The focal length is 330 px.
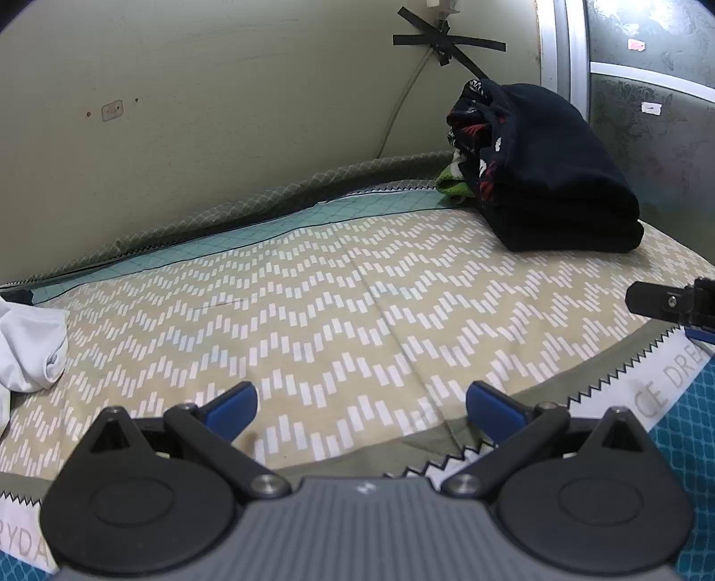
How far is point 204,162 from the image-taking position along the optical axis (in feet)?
1.304

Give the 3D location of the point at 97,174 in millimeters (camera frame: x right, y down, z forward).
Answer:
(-378, -189, 333)

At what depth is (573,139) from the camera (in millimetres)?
289

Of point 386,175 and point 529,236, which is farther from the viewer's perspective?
point 386,175

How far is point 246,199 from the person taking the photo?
419 mm

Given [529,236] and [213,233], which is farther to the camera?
[213,233]

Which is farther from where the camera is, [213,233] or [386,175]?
[386,175]

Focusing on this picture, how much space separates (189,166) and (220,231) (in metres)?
0.109

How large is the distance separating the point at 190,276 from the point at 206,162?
7.96 inches

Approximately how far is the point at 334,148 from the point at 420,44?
230 millimetres

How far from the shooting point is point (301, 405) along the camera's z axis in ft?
0.542

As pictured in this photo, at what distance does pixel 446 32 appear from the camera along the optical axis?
400mm

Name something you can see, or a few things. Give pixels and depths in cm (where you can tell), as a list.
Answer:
- green cloth (452,183): 39.3 cm
- wall (223,111): 37.1 cm
- crumpled white garment (31,349)
- taped cable (447,40)
- zigzag-patterned sheet (312,313): 23.4 cm

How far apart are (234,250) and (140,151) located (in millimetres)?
225

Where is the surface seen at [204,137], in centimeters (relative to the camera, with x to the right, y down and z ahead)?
(-21.9, -23.3, 38.0)

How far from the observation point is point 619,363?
0.543 ft

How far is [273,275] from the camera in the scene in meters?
0.286

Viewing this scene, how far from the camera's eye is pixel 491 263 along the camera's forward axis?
0.275 m
